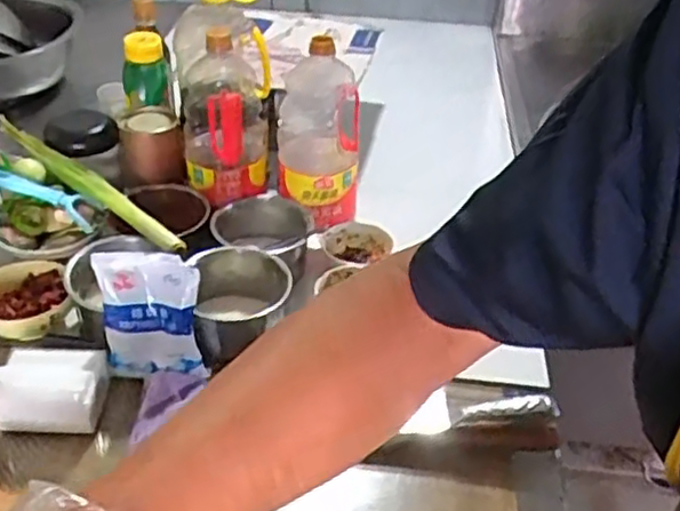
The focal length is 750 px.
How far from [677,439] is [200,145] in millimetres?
757

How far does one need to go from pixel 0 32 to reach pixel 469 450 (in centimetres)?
100.4

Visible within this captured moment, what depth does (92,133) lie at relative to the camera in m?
1.054

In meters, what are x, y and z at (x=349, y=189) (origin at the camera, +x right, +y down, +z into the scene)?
(0.012, -0.090, 1.019)

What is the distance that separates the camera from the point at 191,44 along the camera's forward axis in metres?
1.050

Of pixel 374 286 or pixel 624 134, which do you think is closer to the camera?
pixel 624 134

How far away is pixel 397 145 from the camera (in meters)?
1.706

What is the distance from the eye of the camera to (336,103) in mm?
959

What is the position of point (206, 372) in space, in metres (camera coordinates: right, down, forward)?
(-0.149, 0.130, 0.843)

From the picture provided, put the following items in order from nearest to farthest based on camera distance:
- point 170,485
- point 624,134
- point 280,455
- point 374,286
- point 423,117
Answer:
point 624,134 < point 170,485 < point 280,455 < point 374,286 < point 423,117

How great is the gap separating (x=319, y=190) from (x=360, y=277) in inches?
22.90

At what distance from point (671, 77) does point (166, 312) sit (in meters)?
0.621

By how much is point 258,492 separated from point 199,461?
0.036 meters

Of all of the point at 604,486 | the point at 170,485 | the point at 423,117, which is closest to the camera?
the point at 170,485

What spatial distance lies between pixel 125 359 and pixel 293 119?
37.4cm

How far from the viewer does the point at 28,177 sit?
3.083 feet

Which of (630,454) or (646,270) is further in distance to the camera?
(630,454)

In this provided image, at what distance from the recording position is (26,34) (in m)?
1.237

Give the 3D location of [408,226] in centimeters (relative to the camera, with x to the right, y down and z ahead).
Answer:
(16.4, -6.9, 181.1)

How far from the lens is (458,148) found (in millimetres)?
1822

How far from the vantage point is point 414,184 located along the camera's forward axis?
70.23 inches

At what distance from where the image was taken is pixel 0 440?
0.764 m
